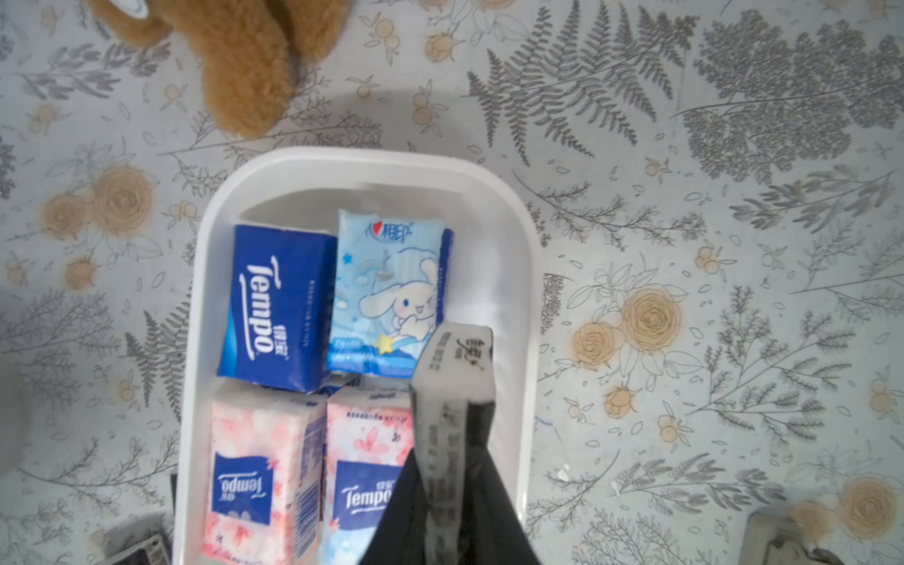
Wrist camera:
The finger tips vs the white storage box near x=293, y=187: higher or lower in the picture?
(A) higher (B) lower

B

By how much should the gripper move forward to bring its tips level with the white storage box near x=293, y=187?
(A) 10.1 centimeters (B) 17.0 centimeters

A

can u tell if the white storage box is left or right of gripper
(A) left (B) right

A

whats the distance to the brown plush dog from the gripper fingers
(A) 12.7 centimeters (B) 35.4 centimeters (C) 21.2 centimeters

C

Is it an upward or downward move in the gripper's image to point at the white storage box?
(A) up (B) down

A

